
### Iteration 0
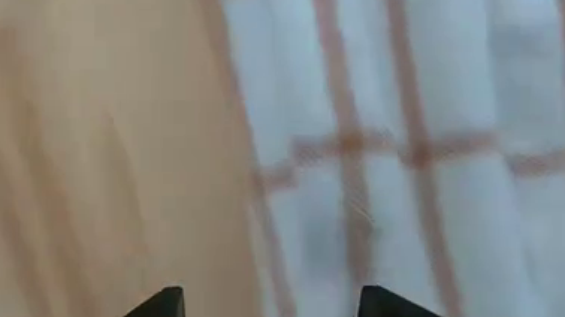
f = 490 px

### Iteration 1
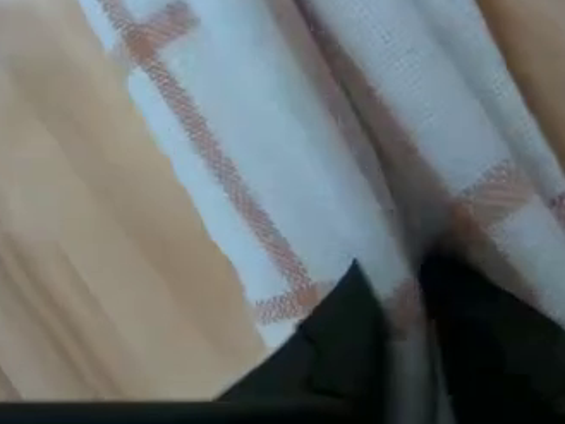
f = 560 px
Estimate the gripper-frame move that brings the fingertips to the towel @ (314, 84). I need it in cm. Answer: 1.9 to the left, 3.8 up, 0.6 forward
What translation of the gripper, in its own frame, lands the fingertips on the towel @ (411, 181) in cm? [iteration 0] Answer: 4.8 to the right, 1.4 up, 5.8 forward
